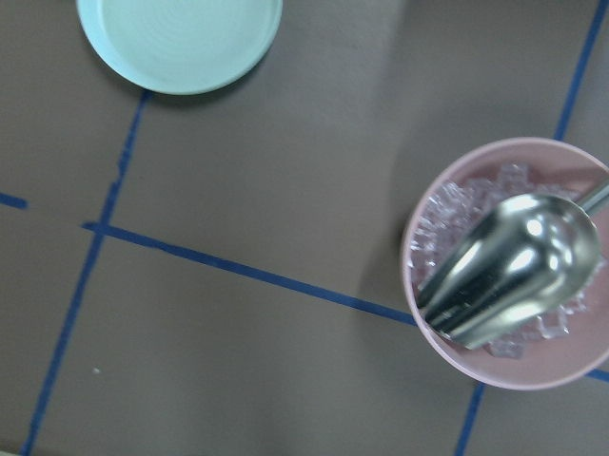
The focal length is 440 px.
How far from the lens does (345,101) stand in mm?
432

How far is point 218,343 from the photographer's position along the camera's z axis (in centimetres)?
42.4

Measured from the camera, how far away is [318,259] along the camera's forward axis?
0.430m

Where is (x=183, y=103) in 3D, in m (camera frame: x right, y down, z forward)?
(-0.118, -0.119, 0.423)

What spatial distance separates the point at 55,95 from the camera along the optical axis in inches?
16.36

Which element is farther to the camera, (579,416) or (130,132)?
(579,416)

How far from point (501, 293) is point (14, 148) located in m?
0.457

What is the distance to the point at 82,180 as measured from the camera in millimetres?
416

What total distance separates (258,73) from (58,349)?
32.4 cm

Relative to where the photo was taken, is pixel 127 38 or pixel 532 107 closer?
pixel 127 38

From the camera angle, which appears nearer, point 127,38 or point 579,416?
point 127,38

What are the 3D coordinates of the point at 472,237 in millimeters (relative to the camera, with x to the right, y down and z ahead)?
(133, 9, 352)

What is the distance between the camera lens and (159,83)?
1.347ft

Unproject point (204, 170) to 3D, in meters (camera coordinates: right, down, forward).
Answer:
(-0.098, -0.054, 0.424)

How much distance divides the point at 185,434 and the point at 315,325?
0.162 m

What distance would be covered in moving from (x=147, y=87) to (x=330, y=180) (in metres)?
0.191

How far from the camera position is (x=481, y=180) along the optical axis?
399mm

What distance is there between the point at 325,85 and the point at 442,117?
0.392 feet

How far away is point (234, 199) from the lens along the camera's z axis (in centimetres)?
42.5

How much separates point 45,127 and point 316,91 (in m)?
0.260

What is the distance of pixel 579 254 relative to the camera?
348mm
